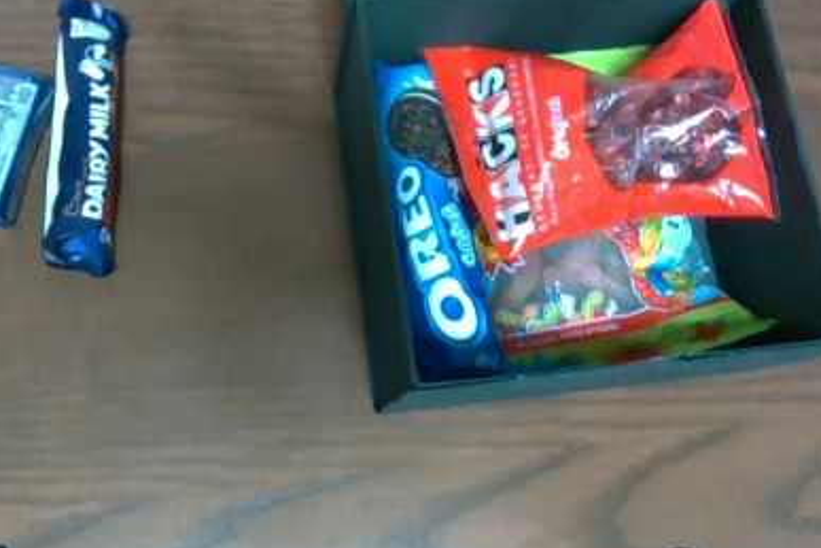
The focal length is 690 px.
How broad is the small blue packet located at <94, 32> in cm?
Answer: I'd say 3.3 centimetres.
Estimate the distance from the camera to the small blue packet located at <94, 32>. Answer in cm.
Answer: That's 35.2 centimetres.
